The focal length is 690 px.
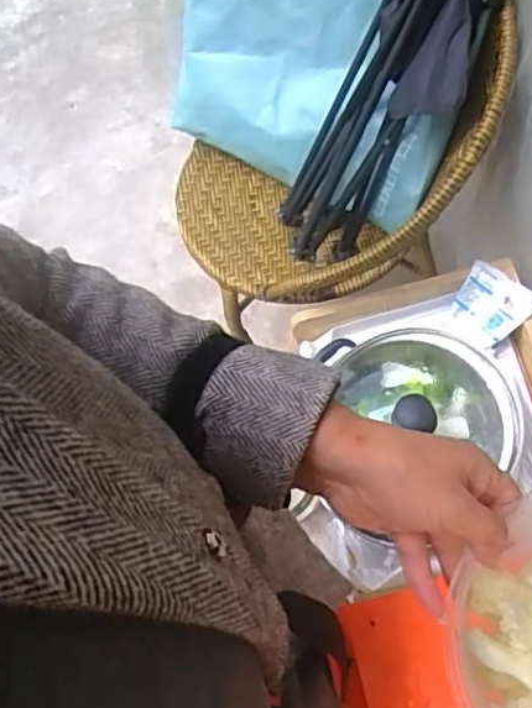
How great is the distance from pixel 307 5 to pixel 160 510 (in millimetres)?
1039

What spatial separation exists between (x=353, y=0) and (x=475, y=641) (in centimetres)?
97.4

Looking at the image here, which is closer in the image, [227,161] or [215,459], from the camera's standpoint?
[215,459]

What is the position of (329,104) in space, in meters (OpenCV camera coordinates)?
(0.104, -0.398, 1.096)

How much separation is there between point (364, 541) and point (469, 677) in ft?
1.822

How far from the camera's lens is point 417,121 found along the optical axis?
103.6cm

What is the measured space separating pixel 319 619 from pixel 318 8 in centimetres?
95.7

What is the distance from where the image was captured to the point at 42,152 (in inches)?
80.20

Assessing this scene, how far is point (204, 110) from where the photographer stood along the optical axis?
1207 mm

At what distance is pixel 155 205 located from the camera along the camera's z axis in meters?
1.817

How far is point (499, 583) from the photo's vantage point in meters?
0.424

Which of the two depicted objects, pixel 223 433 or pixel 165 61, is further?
pixel 165 61

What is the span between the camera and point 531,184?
0.880 m

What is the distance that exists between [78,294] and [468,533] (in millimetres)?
252

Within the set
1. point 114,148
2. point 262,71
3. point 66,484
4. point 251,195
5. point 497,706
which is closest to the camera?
point 66,484

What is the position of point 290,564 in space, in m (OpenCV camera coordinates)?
(0.019, 0.150, 0.501)

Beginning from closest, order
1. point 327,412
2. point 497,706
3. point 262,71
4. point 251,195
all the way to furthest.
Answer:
point 327,412
point 497,706
point 262,71
point 251,195

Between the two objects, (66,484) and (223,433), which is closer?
(66,484)

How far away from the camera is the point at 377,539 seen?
98.4 cm

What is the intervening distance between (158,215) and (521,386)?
1.114 metres

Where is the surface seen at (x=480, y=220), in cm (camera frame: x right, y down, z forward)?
(40.4, -25.1, 126.0)

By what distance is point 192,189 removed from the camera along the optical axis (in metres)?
1.288

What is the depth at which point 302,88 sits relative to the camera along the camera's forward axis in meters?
1.122
